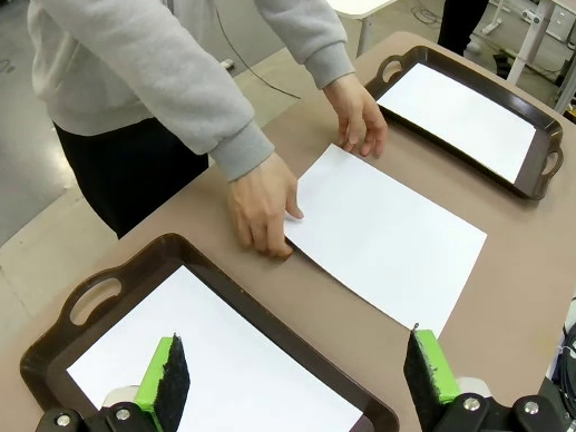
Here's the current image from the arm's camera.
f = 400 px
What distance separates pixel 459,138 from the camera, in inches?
27.5 inches
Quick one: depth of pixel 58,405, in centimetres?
40.1 centimetres
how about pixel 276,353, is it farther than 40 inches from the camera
no
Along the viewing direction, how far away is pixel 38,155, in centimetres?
181.7 centimetres
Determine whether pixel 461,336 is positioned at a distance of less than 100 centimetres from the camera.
yes
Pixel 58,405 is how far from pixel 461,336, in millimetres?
527 millimetres
